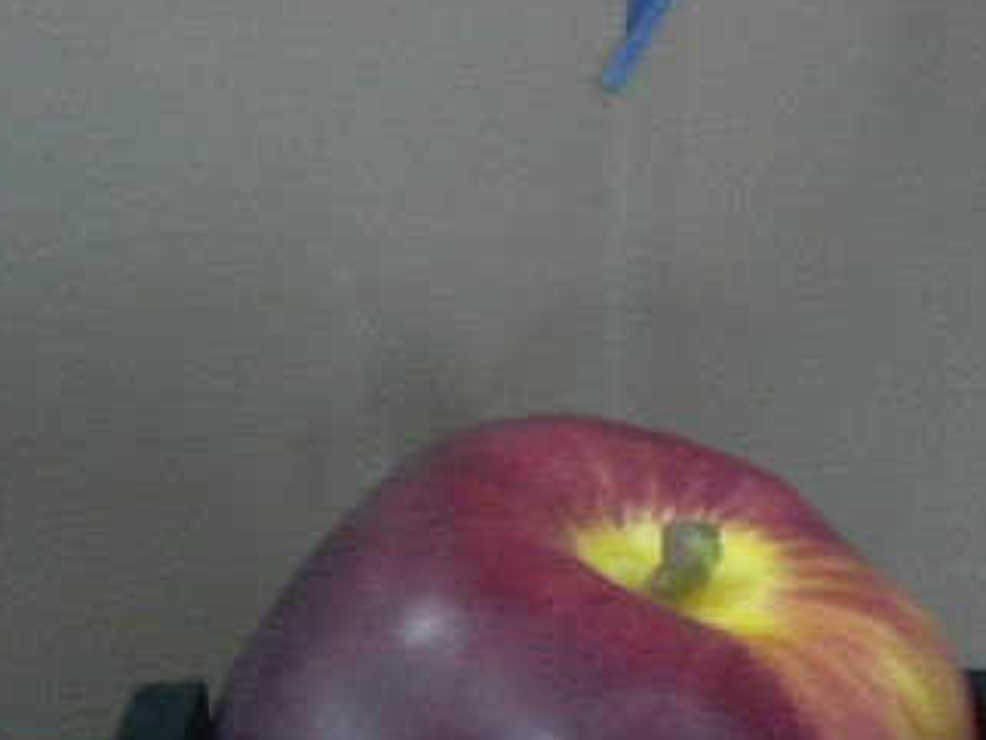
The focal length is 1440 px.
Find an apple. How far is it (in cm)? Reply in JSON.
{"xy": [582, 695], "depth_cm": 12.9}
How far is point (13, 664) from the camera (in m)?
0.212
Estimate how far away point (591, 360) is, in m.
0.209
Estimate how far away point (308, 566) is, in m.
0.154
